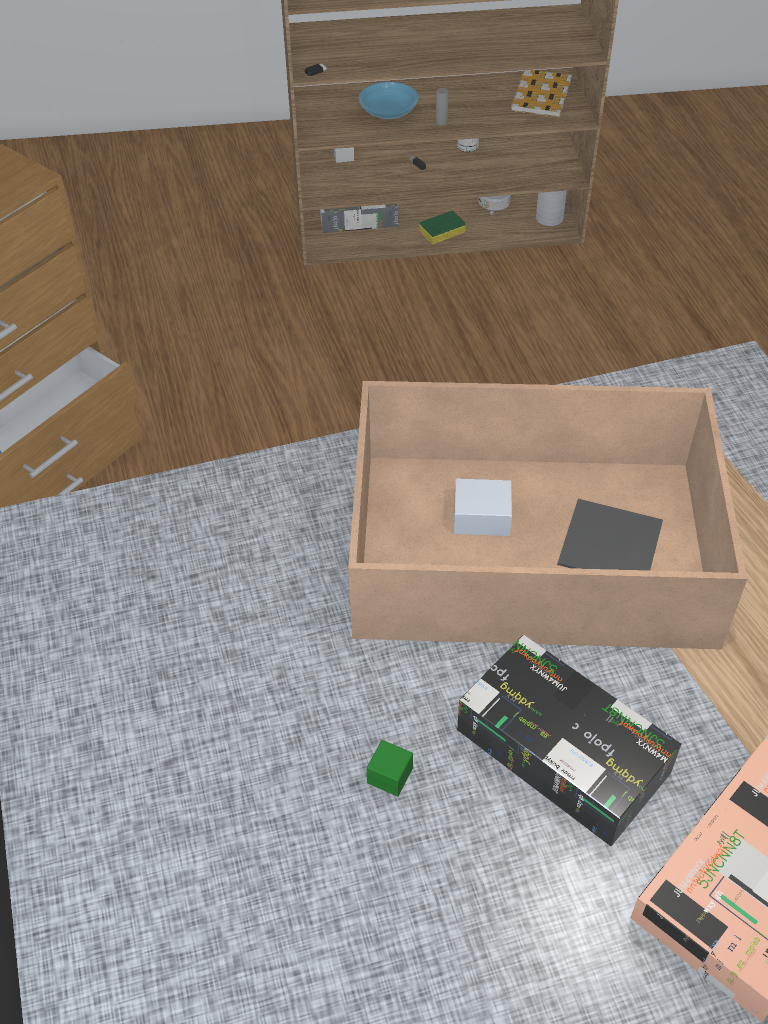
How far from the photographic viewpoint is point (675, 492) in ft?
4.483

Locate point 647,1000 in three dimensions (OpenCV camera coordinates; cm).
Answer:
(22.1, 41.0, 100.8)

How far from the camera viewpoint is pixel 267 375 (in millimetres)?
2763

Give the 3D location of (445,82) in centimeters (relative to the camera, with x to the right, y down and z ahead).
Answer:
(15.1, -105.3, 294.3)

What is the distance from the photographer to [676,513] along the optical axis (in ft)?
4.417

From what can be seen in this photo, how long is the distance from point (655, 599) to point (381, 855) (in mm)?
360

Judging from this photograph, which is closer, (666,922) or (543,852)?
(666,922)

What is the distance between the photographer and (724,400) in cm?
146.6

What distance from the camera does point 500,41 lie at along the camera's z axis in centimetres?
274.7

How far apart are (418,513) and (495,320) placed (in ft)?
5.292

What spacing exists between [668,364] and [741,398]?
0.331ft

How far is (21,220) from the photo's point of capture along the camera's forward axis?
7.025ft

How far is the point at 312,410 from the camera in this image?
2.689m

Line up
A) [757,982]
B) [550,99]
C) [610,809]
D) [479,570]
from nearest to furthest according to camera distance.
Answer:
[757,982] < [610,809] < [479,570] < [550,99]

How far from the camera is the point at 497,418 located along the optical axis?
134.7 centimetres

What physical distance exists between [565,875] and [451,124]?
7.018 feet

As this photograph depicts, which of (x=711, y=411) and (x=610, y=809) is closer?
(x=610, y=809)
